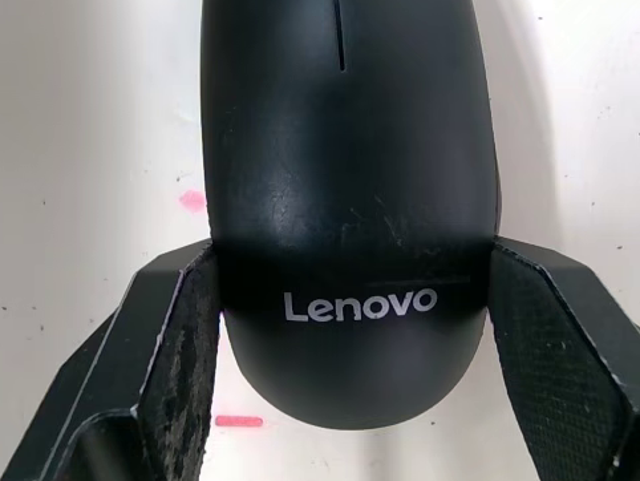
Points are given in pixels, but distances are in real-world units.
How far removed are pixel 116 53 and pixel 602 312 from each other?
0.12m

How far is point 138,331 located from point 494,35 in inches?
4.07

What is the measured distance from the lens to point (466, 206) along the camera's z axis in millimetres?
90

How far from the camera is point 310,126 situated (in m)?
0.09

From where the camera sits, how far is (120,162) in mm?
123

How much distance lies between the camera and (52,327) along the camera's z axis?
12.3cm

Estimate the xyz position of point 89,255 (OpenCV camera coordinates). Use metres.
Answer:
(-0.056, 0.004, 0.123)

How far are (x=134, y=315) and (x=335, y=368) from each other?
0.123ft

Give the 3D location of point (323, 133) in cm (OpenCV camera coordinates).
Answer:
(0.0, -1.8, 8.7)

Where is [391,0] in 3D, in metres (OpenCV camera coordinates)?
(0.013, -0.043, 0.092)

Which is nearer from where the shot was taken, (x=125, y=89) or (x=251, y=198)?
(x=251, y=198)

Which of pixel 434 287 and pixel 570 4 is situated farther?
pixel 570 4

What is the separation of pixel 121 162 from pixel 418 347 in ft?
0.27

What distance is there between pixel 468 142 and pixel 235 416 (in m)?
0.08

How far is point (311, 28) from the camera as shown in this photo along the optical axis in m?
0.09

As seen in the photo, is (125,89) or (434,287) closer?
(434,287)

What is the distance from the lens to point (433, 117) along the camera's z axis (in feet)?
0.29

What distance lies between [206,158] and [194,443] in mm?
51

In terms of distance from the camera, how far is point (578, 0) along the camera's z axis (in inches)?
4.66

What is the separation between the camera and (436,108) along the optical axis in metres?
0.09

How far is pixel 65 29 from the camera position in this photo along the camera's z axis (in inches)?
4.91
